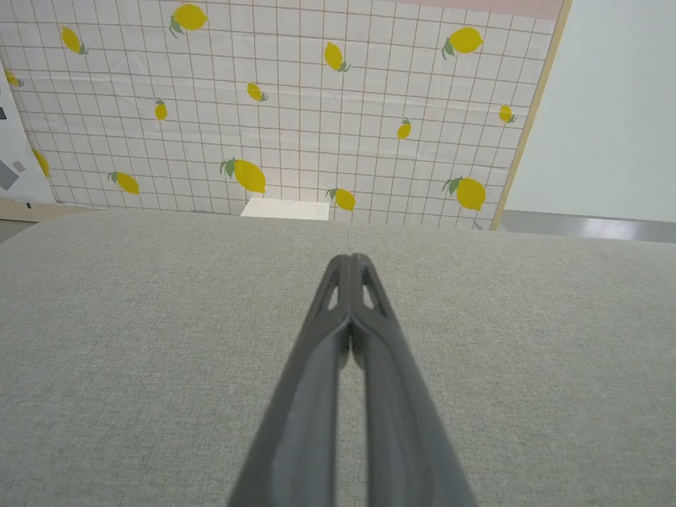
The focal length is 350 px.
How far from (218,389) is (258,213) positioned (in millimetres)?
713

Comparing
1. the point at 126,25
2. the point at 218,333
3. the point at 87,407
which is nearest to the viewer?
the point at 87,407

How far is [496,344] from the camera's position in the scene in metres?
0.274

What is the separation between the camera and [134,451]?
0.196 meters

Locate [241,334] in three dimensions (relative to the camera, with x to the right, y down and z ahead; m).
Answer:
(-0.075, 0.062, 0.268)

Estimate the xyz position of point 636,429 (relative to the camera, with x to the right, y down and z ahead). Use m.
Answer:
(0.194, 0.115, 0.221)

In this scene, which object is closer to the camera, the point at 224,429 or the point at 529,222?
the point at 224,429

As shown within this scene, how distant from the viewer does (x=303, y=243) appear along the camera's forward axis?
382 millimetres

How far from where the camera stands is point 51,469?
184 millimetres

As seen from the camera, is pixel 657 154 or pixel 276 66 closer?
pixel 276 66

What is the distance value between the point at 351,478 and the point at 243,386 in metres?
0.089

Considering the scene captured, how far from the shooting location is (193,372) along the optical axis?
23.9 cm

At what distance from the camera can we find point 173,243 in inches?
14.66

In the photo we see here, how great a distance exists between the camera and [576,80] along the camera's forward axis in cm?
92.1

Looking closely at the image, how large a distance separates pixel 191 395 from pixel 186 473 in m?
0.048

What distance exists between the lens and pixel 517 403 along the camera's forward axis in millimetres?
232

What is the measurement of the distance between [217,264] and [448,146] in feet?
2.345

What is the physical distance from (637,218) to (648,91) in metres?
0.433

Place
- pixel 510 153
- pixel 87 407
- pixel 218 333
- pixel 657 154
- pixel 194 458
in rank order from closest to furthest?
pixel 194 458, pixel 87 407, pixel 218 333, pixel 510 153, pixel 657 154

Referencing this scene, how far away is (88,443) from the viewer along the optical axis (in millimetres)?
197

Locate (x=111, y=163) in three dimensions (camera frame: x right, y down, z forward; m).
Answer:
(-0.619, -0.246, 0.918)

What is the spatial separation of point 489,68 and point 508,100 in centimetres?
9.0

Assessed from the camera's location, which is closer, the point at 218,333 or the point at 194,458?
the point at 194,458
